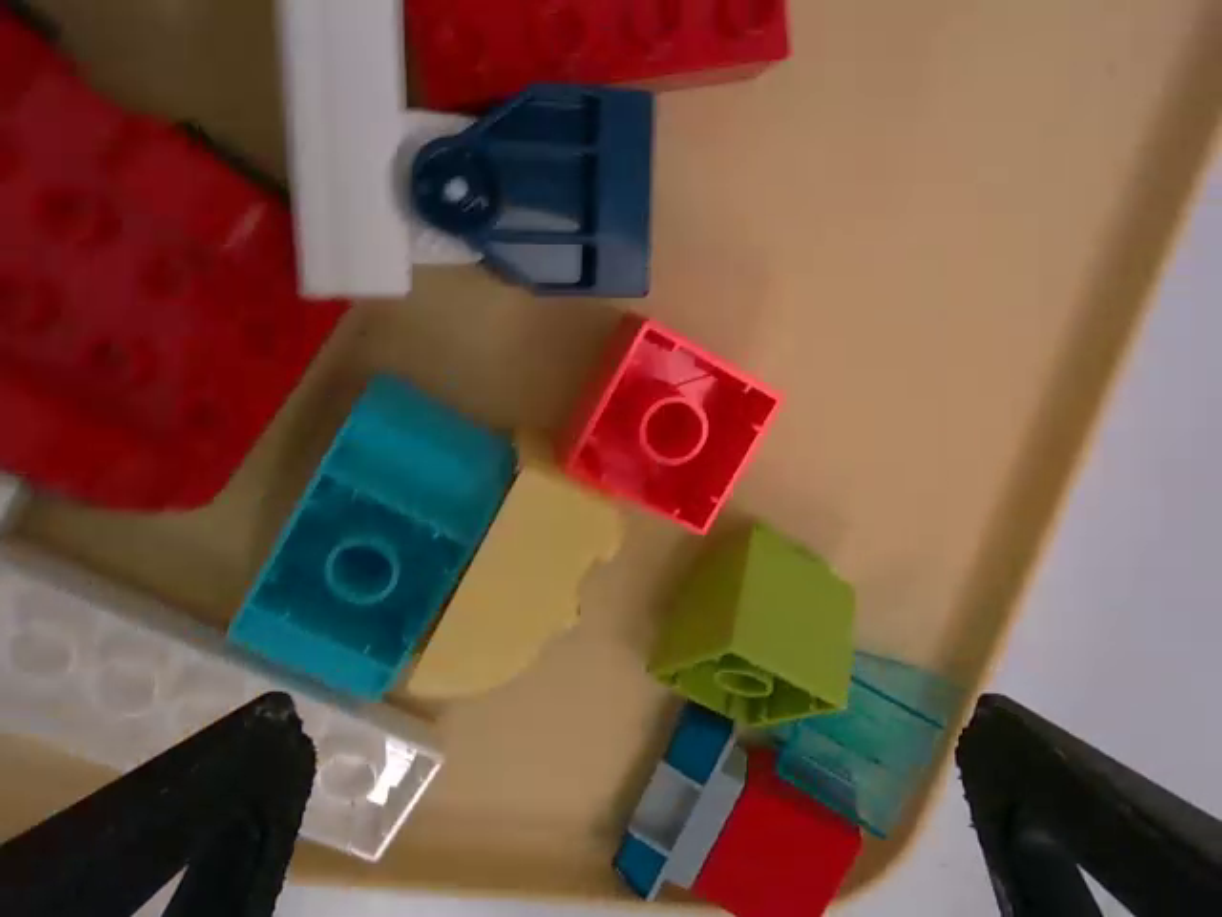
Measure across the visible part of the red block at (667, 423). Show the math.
Real size: about 3.3 cm
Endpoints: (625, 499), (707, 352)
Size in the image = sqrt((707 - 625)^2 + (499 - 352)^2) = 168 px
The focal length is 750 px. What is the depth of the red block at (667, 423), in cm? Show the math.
Distance from the camera = focal length * real size / size in the image = 750 * 3.3 / 168 = 14.7 cm
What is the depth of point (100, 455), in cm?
12.0
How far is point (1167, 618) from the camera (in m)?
0.21
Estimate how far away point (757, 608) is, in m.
0.16
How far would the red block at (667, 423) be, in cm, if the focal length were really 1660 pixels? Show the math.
Distance from the camera = focal length * real size / size in the image = 1660 * 3.3 / 168 = 32.6 cm
